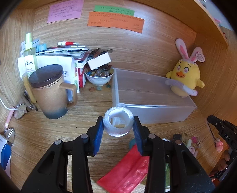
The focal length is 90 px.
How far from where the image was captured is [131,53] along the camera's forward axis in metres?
0.34

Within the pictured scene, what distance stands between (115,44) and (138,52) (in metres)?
0.10

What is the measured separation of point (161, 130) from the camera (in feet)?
0.72

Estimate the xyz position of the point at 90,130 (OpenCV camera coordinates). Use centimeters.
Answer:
(-2.9, 3.6, 8.9)

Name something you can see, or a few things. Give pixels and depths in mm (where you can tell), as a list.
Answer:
- clear tape roll (118, 124)
- red pouch (127, 167): 115 mm
- clear plastic bin (148, 95)
- brown lidded mug (50, 92): 142 mm

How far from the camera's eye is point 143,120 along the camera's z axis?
21.1 centimetres

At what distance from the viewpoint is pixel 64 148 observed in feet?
0.20

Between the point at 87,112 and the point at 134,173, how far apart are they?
18.4cm

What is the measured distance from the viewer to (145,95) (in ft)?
1.07

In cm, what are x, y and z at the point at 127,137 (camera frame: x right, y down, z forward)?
(2.0, 9.6, 19.3)

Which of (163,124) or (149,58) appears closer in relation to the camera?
(163,124)

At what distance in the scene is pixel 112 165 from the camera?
13.9 cm

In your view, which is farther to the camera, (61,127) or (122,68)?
(122,68)

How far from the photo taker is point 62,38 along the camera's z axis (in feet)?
0.82

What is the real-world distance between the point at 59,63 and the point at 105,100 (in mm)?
172

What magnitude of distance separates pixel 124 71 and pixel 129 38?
5.72 inches

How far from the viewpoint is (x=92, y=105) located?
252mm

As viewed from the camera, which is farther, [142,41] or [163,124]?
[142,41]
